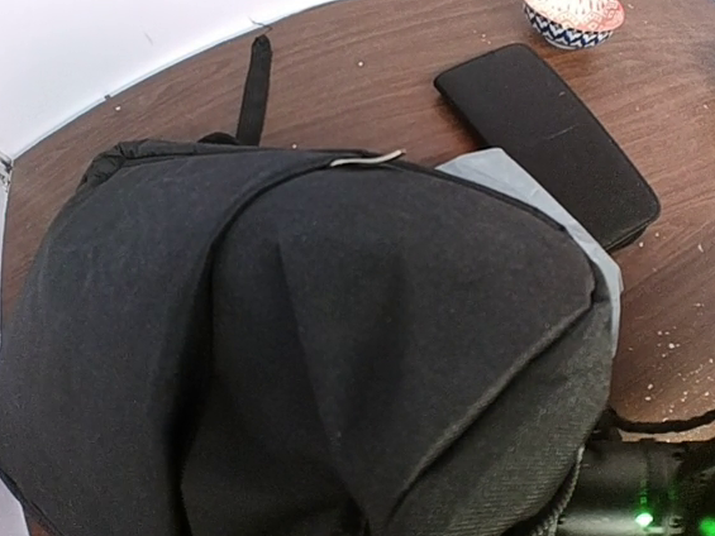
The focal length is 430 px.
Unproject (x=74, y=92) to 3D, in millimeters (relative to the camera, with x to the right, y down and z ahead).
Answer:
(-390, -238, 464)

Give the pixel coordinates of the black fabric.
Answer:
[300,338]

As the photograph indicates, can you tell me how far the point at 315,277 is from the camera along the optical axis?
0.546ft

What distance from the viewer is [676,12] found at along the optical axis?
41.4 centimetres

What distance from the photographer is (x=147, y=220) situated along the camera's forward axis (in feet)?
0.81

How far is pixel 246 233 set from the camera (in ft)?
0.66

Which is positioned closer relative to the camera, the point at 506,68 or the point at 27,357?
the point at 27,357

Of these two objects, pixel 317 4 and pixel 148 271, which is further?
pixel 317 4

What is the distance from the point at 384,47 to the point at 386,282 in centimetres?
36.9

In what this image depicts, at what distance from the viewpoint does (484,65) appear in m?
0.36

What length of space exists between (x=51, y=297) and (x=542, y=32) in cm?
50.6

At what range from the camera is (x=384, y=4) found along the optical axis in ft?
1.50

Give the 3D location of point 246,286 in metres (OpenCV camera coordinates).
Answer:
(-0.051, 0.008, 0.191)

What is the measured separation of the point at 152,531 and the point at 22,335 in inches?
6.92

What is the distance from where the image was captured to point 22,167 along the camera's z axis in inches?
18.21

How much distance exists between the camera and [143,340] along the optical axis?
0.21m

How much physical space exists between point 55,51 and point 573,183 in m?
0.60

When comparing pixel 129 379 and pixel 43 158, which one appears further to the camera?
pixel 43 158
